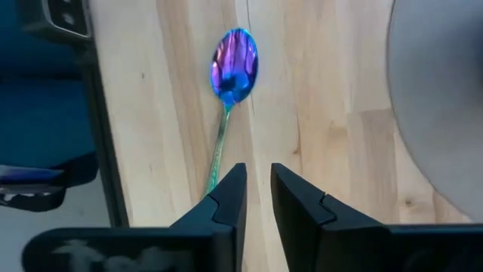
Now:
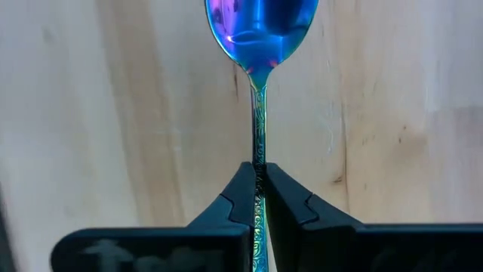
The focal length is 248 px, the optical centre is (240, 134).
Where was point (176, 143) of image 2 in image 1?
[206, 130]
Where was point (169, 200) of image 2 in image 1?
[202, 162]
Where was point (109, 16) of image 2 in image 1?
[171, 63]
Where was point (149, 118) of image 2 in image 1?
[191, 117]
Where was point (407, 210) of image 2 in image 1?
[336, 169]
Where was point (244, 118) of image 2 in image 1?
[242, 117]
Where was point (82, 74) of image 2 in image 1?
[157, 94]
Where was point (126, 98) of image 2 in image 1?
[180, 106]
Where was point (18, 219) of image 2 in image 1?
[122, 171]
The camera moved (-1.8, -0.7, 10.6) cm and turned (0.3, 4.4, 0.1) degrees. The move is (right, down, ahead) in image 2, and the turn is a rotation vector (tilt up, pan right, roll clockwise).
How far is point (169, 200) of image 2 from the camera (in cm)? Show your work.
Match in image 1: (202, 162)
Lens distortion: small
With the camera's turn undone = (202, 162) rotated by (-0.3, -4.4, -0.1) degrees = (182, 164)
Parallax in y = 164 - 200 = -36 px
Pixels from centre = 164 - 134 = 30 px
Depth = (focal length · move down - pixels from centre · move ahead) / parallax = (248 · (-0.7) - 30 · 10.6) / (-36) = (-173.6 - 318) / (-36) = -491.6 / (-36) = 13.7 cm
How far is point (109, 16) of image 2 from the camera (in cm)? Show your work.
Match in image 1: (171, 63)
Lens distortion: small
With the camera's turn undone = (171, 63) rotated by (-0.3, -4.4, -0.1) degrees = (150, 63)
Parallax in y = 63 - 16 = 47 px
Pixels from centre = 63 - 134 = -71 px
Depth = (focal length · move down - pixels from centre · move ahead) / parallax = (248 · (-0.7) - (-71) · 10.6) / 47 = (-173.6 - (-752.6)) / 47 = 579 / 47 = 12.3 cm
